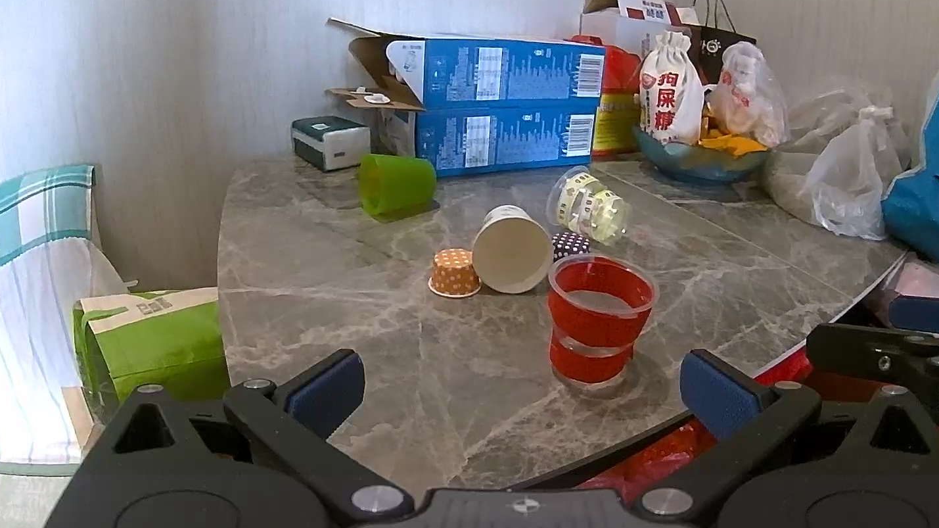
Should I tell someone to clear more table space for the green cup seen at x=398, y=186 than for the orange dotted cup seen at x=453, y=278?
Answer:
Yes
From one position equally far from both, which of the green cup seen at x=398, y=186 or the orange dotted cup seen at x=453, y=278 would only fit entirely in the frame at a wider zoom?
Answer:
The green cup
